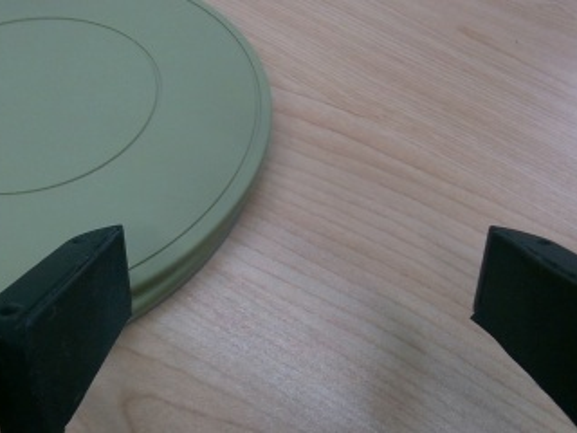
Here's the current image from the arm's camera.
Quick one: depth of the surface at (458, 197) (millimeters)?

Roughly 149 mm.

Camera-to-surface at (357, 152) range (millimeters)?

Roughly 154 mm from the viewpoint.

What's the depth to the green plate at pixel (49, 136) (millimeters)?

Around 102 mm.

